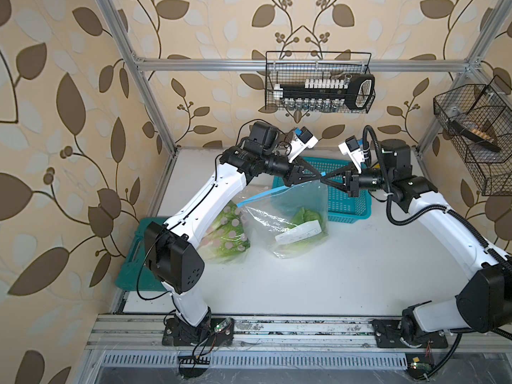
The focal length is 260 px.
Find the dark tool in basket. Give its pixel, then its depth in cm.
(487, 144), 76.4 cm
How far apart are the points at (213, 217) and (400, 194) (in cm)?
40.8
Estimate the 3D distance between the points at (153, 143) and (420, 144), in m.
1.22
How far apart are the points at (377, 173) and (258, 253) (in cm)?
49.8
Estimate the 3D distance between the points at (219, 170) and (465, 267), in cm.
49.6
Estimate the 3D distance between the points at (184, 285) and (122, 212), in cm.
57.8
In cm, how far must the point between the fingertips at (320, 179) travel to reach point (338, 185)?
5.2
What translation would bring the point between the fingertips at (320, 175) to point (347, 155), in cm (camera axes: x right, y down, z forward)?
6.0, -5.0, -5.2
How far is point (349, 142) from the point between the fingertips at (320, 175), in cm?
12.2
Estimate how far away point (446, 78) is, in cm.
99.0
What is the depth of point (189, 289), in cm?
50.0
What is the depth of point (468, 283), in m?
0.45
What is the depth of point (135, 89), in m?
0.99
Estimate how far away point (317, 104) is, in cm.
89.6
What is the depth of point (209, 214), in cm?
49.6
